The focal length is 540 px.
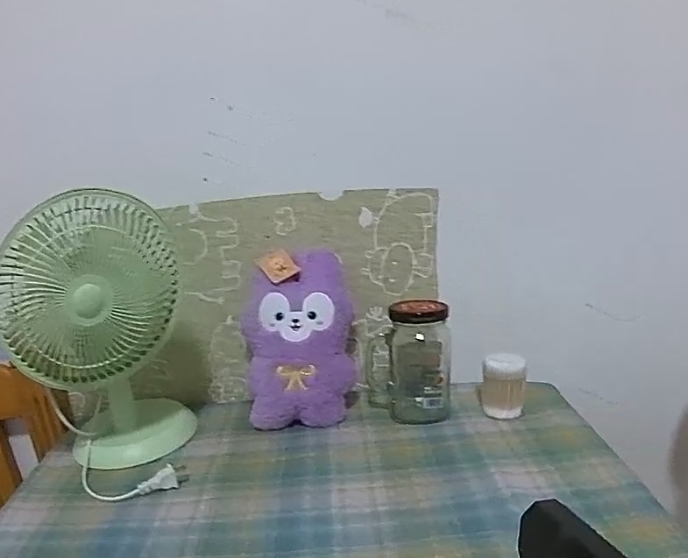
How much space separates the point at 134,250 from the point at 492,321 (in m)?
0.48

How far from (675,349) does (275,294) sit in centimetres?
62.9

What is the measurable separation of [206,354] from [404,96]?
0.44 metres

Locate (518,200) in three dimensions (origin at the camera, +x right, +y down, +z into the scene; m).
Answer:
(0.234, -0.117, 0.718)

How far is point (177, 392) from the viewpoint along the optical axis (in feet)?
2.45

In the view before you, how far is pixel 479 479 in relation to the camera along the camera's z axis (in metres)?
0.50

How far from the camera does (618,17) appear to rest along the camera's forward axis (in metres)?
0.67

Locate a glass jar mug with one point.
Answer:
(419, 364)

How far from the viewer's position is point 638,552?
1.175ft

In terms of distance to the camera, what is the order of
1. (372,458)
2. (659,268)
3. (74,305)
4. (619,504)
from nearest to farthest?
(619,504) < (74,305) < (372,458) < (659,268)

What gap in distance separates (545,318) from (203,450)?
503mm

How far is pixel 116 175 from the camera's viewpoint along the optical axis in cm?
69.3

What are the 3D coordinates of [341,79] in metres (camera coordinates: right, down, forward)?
(-0.008, -0.269, 0.686)

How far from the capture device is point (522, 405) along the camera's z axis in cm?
68.2

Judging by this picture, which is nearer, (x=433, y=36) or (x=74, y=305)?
(x=74, y=305)

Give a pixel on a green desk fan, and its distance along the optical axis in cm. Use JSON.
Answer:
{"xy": [88, 313], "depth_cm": 50.6}

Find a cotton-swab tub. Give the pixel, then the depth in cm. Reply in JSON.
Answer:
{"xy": [504, 386], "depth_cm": 63.1}

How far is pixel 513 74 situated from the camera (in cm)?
68.7

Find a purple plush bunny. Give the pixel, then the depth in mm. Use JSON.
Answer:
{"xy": [298, 349], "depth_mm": 640}

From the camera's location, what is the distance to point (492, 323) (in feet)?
2.44

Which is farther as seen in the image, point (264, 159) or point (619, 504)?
point (264, 159)
